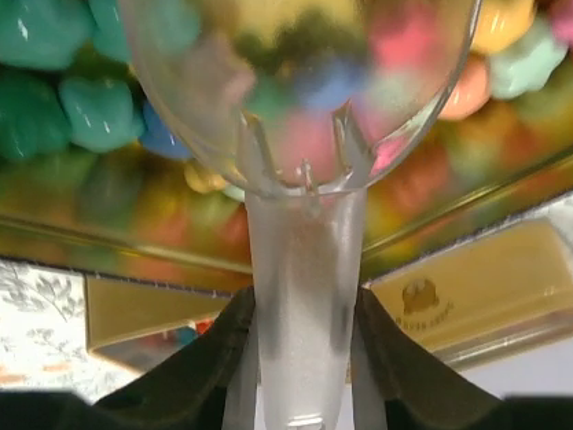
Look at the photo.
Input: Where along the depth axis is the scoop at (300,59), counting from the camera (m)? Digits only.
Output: 0.079
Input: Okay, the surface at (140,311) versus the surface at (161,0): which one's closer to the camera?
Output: surface at (161,0)
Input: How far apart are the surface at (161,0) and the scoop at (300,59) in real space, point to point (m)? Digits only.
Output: 0.021
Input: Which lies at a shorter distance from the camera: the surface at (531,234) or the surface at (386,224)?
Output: surface at (386,224)
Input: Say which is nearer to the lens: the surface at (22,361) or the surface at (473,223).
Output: surface at (473,223)
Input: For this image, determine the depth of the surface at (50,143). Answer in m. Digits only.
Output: 0.130
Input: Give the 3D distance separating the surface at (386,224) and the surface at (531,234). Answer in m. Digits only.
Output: 0.194
